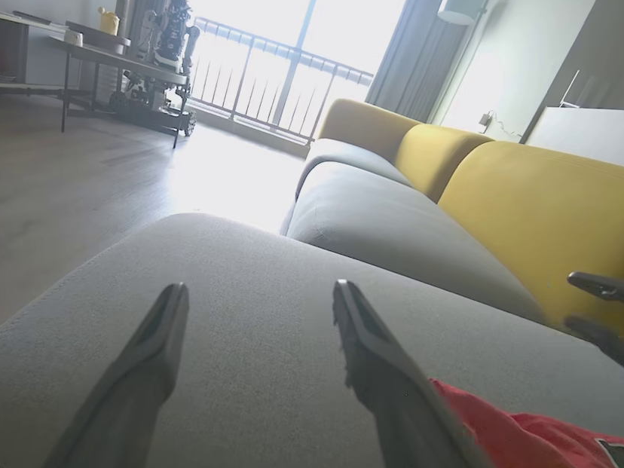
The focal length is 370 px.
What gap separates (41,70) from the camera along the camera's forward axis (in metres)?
1.885

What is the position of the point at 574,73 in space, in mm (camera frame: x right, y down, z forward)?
(1150, -709, 1748)

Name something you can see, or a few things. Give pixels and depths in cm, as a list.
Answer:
- garment (537, 456): 25.9 cm

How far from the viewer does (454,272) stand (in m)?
0.831

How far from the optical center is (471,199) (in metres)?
1.421

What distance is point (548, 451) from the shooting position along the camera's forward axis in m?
0.262

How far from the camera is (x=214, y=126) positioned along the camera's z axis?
133.11 inches

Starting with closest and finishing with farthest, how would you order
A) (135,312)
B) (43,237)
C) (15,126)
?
1. (135,312)
2. (43,237)
3. (15,126)

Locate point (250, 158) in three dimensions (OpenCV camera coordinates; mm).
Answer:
(-445, -548, 2620)

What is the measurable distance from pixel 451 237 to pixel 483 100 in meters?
1.702

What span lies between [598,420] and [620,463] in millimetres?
128

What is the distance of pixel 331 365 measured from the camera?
1.088 feet

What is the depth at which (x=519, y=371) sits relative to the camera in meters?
0.434

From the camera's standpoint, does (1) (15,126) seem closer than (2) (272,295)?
No

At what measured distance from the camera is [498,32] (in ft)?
8.235

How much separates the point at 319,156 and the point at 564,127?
1015 mm

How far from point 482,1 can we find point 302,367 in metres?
3.233

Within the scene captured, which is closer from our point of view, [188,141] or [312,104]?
[188,141]
